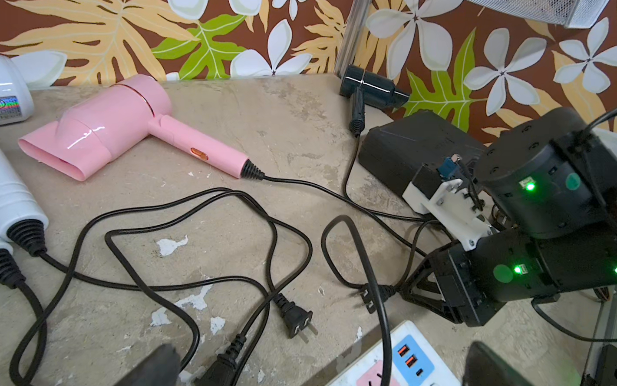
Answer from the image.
Operator: Relative to the point at (143, 379), how far back does the point at (7, 328) sit? Reply in plain English.
Robot: by 15.8 centimeters
Operator: how far behind the point at (539, 284), depth-wise, is the point at (238, 89)? Reply in plain English.
Robot: 37.7 centimeters, approximately.
Operator: How far off is the point at (240, 247) from whoever took this picture? Reply in plain English.
Robot: It's roughly 33.8 centimeters from the lens.
Operator: Give the depth of the point at (372, 192) relative to the camera. Reply in plain English.
Robot: 47.2 centimeters, roughly.
Operator: What's the z-distance of the point at (111, 36) from the camera? Reply in plain English.
Robot: 49.7 centimeters, roughly.
Operator: What is the Euclidean distance between the point at (111, 36) and the point at (143, 379)? Reply in plain English.
Robot: roughly 57.6 centimeters
